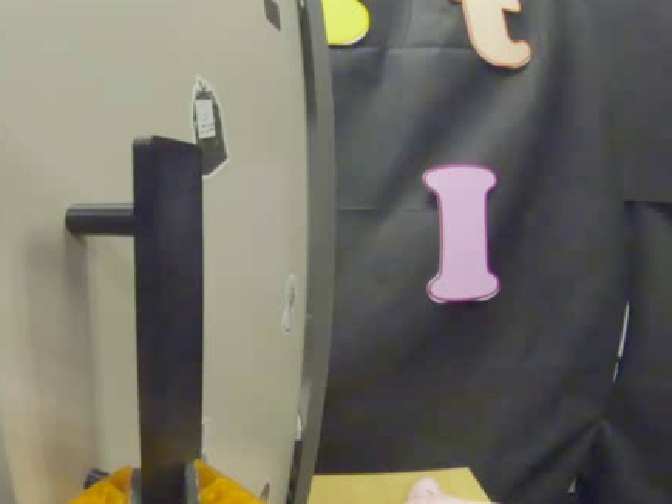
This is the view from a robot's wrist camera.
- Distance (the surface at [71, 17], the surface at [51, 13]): 0.01 metres
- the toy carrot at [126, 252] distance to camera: not found
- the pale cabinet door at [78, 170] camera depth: 0.13 metres
